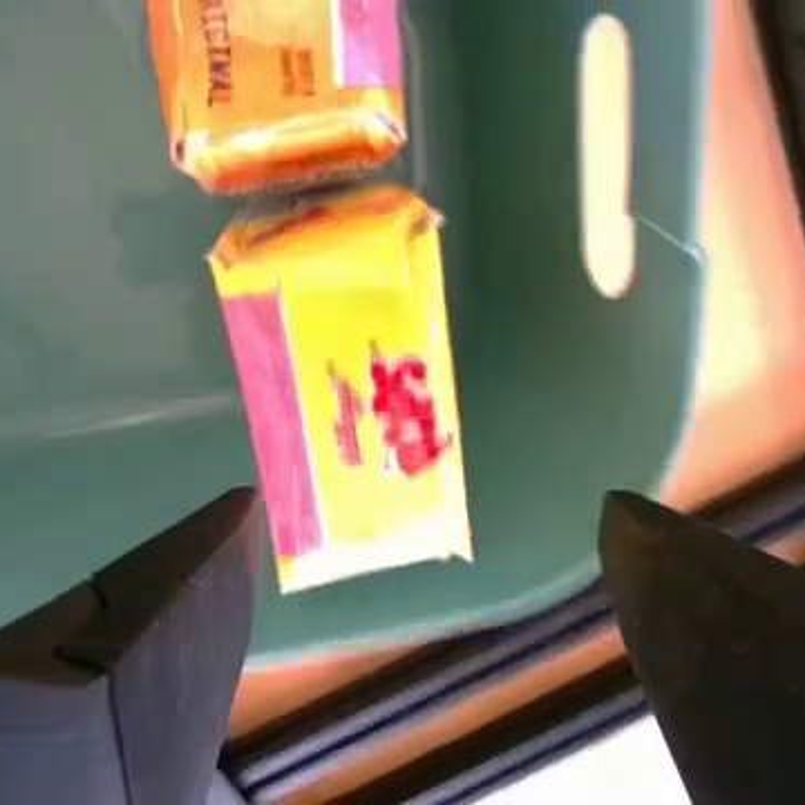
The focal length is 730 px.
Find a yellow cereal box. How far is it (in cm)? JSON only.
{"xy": [325, 267], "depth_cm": 12.0}
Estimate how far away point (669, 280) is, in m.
0.144
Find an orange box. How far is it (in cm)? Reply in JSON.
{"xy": [280, 68], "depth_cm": 11.1}
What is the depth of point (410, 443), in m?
0.130
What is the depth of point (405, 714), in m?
0.301
